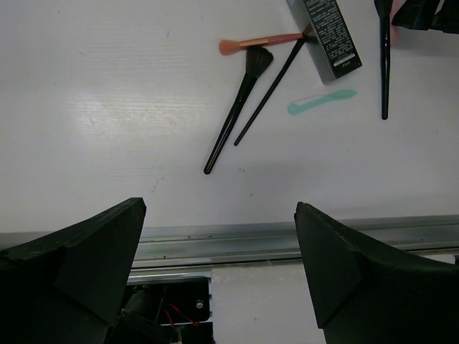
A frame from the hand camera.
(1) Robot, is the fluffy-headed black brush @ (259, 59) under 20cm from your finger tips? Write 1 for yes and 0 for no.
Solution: 0
